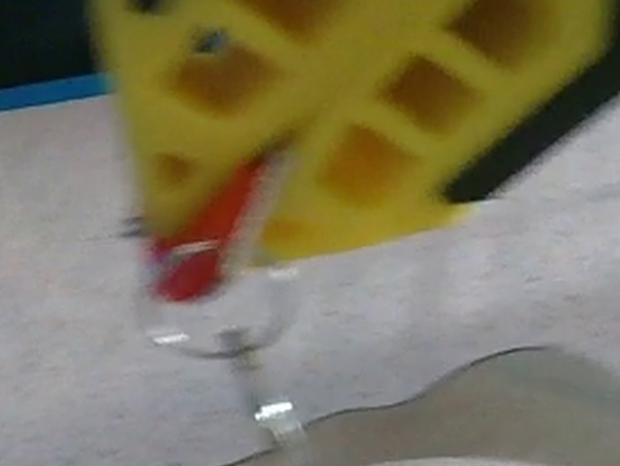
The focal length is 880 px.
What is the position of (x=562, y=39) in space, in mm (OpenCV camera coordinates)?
(25, -19, 92)

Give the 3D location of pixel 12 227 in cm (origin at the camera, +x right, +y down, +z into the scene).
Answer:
(-20.5, -0.4, 59.7)

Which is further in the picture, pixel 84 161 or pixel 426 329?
pixel 84 161

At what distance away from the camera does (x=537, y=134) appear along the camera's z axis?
0.10 m

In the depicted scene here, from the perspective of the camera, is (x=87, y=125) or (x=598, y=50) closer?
(x=598, y=50)

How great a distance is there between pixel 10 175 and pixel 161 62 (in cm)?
61.2

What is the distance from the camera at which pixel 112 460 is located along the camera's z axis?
0.39 metres

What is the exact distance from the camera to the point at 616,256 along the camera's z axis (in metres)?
0.43

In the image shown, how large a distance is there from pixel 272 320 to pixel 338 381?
6.2 centimetres

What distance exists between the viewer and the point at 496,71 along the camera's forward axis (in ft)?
0.31

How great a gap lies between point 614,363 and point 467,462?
0.256 feet

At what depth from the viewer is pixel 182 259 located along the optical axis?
105mm

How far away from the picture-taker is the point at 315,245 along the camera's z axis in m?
0.11

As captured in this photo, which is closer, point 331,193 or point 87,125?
point 331,193

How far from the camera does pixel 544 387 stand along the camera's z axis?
14.55 inches

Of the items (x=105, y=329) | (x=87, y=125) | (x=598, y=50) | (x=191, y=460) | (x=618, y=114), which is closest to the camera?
(x=598, y=50)

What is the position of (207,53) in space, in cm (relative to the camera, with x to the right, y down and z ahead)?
(-1.2, -2.0, 9.9)

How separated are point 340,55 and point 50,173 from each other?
1.944 feet

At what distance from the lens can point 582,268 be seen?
0.42 m

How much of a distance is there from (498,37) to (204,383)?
0.34 meters

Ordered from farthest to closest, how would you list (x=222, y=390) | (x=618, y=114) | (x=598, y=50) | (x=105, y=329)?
(x=618, y=114) > (x=105, y=329) > (x=222, y=390) > (x=598, y=50)

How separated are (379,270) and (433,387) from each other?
92 millimetres

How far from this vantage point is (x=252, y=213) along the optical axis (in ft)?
0.34
